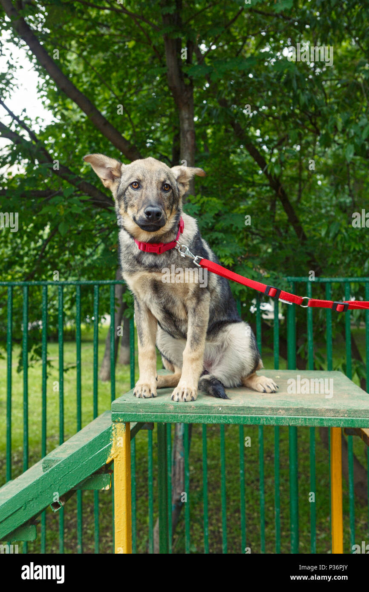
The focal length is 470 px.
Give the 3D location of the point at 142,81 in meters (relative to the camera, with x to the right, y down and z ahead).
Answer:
(-0.54, -2.75, 5.96)

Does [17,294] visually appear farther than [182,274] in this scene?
Yes

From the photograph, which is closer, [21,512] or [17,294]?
[21,512]

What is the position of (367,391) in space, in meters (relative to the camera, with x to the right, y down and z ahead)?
(1.67, 0.87, 4.25)

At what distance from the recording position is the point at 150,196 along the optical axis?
8.80 feet

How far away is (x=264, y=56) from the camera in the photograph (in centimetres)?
477

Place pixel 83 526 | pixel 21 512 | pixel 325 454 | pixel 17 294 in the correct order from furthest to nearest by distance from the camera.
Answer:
pixel 325 454 → pixel 83 526 → pixel 17 294 → pixel 21 512

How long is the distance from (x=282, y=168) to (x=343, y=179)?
1146 millimetres

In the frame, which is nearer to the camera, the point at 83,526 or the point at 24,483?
the point at 24,483

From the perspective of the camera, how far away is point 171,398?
8.80 feet

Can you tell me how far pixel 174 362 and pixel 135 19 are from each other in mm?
4366

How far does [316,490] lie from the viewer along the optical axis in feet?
27.3

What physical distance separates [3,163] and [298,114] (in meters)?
3.69

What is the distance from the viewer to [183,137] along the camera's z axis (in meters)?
5.48

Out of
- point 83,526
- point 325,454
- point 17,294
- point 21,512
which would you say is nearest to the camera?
point 21,512

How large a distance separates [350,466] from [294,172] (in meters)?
5.42

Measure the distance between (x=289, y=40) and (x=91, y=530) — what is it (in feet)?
26.0

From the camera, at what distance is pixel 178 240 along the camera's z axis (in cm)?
294

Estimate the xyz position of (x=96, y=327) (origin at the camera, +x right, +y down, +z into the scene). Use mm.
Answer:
(-829, 295, 4387)

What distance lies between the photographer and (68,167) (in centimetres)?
606

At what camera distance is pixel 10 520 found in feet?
8.87

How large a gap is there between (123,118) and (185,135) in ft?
5.31

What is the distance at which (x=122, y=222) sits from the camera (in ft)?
9.72
